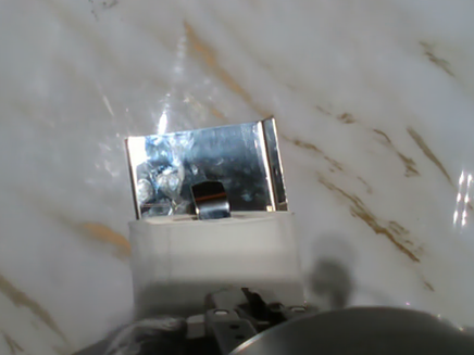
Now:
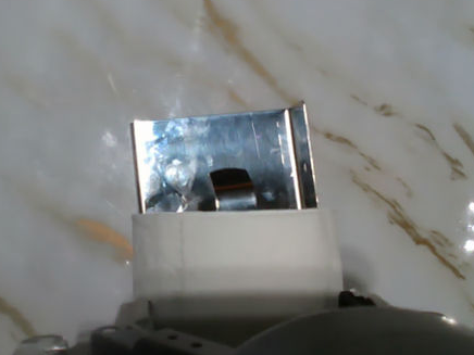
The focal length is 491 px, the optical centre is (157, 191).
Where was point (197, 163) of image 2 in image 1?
[184, 172]
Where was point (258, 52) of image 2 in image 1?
[234, 71]
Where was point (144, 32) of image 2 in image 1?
[133, 57]
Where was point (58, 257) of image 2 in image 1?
[67, 257]
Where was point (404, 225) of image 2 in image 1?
[365, 217]
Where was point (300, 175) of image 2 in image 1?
[273, 178]
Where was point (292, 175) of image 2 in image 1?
[267, 178]
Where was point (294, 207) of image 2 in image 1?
[266, 209]
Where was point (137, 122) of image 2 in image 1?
[131, 138]
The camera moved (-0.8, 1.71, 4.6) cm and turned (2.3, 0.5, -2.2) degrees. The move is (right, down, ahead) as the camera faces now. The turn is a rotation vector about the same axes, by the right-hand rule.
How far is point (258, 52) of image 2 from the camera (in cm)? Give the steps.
In image 1: (234, 71)
Lens distortion: small
With the camera's turn undone = (234, 71) rotated by (-2.3, -0.5, 2.2) degrees = (233, 95)
Disparity in y = 95 - 52 = 43 px
Pixels from centre = 95 - 191 = -96 px
Depth = (focal length * move down - pixels from centre * move ahead) / disparity = (491 * 1.71 - (-96) * 4.6) / 43 = (839.61 - (-441.6)) / 43 = 1281.21 / 43 = 29.8 cm
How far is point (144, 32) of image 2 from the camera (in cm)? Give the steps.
In image 1: (133, 57)
Lens distortion: small
With the camera's turn undone = (133, 57) rotated by (-2.3, -0.5, 2.2) degrees = (134, 77)
Disparity in y = 77 - 32 = 45 px
Pixels from centre = 77 - 191 = -114 px
Depth = (focal length * move down - pixels from centre * move ahead) / disparity = (491 * 1.71 - (-114) * 4.6) / 45 = (839.61 - (-524.4)) / 45 = 1364.01 / 45 = 30.3 cm
